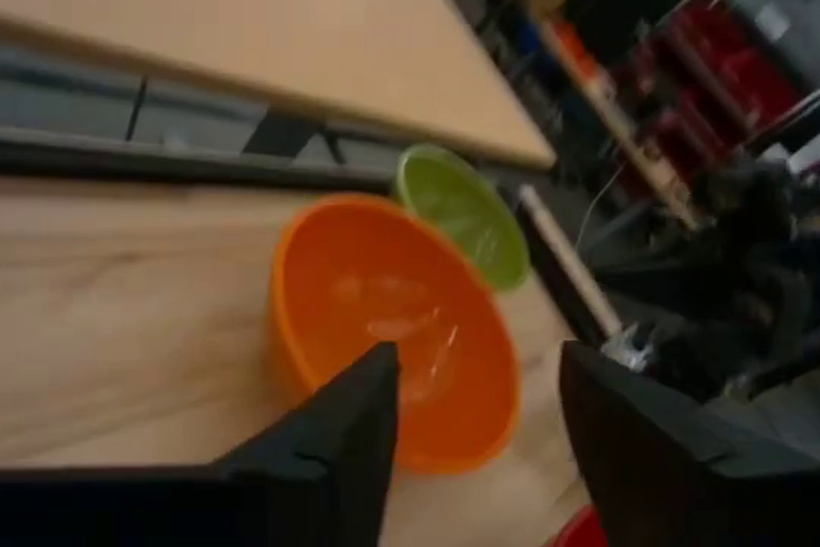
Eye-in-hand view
* **the orange bowl at (384, 325) lateral side relative to the gripper:** left
* **fingers to the orange bowl at (384, 325) forward along the gripper's axis:** 30.0cm
